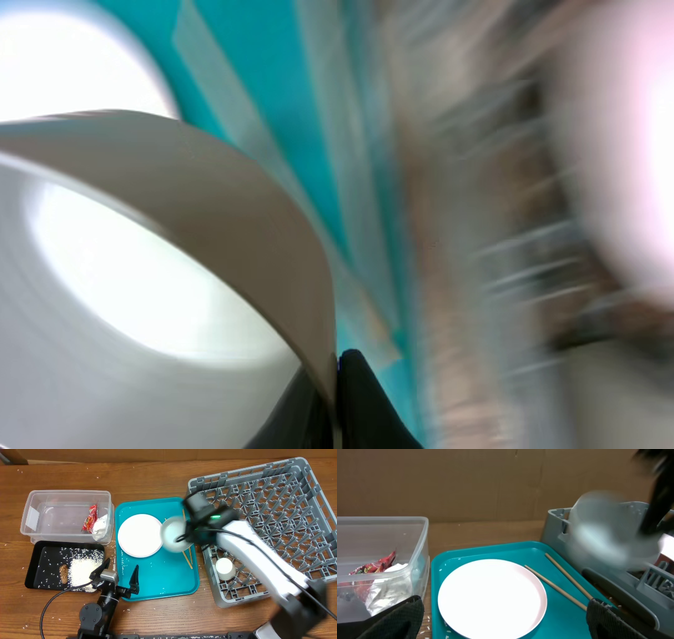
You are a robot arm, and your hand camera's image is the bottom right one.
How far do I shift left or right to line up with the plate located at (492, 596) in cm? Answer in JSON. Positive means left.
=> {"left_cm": 2.5}
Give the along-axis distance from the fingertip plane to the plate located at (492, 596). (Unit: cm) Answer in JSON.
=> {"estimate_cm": 16.8}
